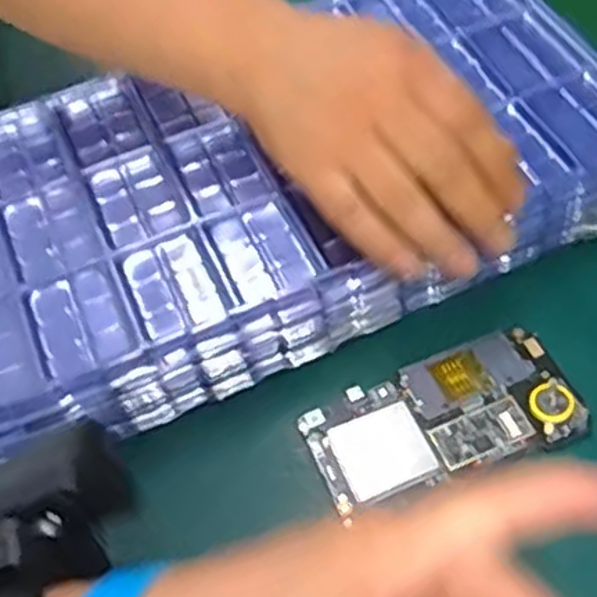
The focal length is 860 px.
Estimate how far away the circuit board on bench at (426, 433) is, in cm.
41.1
